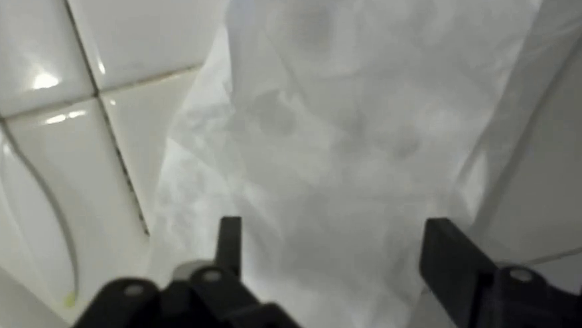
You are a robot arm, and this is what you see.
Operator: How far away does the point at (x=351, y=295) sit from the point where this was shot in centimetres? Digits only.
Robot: 17.4
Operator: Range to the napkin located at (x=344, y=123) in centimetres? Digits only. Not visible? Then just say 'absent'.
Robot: 17.5
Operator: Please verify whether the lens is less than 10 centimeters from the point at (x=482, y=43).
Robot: no
